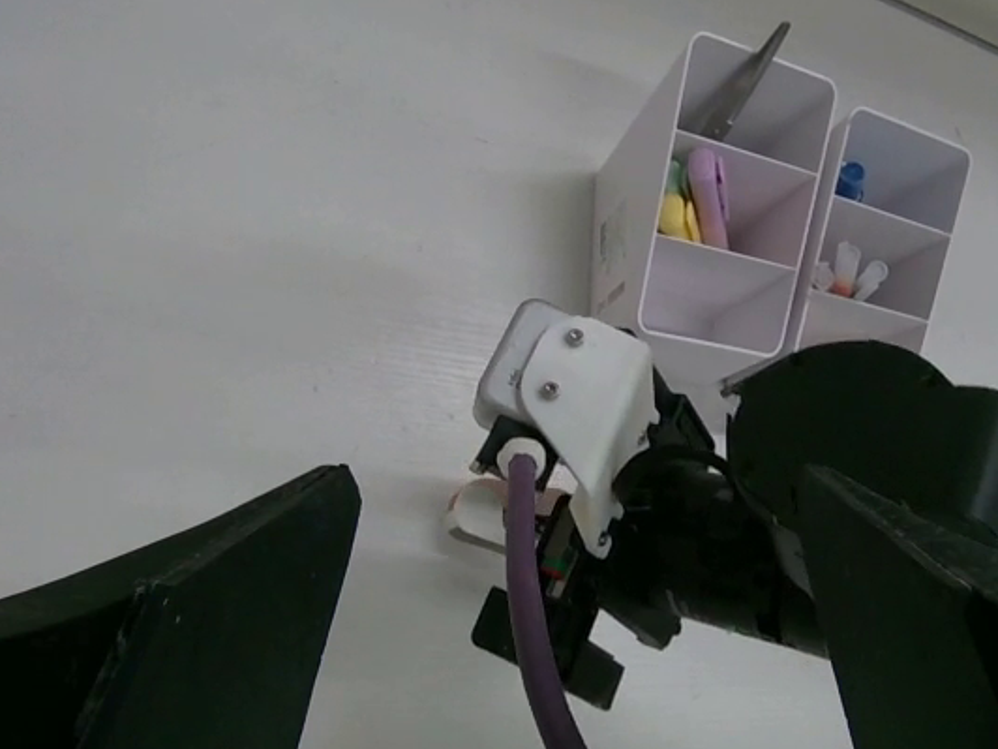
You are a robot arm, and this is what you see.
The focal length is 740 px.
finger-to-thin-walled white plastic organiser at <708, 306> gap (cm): 33.7
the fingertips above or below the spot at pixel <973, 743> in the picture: above
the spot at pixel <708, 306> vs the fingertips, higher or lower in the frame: higher
